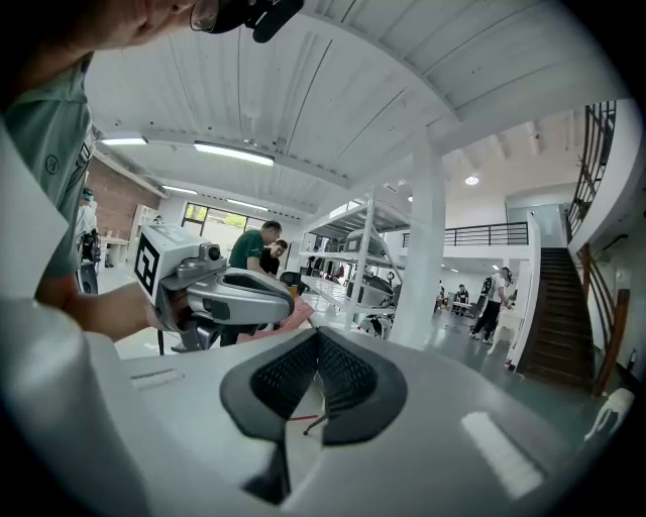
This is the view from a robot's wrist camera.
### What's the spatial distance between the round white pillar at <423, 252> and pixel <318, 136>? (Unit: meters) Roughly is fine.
1.9 m

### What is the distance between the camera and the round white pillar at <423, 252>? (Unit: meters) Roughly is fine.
1.1 m or so.

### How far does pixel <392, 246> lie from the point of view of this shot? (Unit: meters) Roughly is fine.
It's about 5.5 m away.

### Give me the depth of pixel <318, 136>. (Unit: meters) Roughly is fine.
About 1.7 m from the camera.

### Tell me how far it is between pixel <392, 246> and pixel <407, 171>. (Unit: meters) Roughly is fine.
The distance is about 4.3 m.

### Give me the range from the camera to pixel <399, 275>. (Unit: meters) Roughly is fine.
1.3 m, roughly.

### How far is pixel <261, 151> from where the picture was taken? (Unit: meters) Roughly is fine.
Approximately 2.1 m.

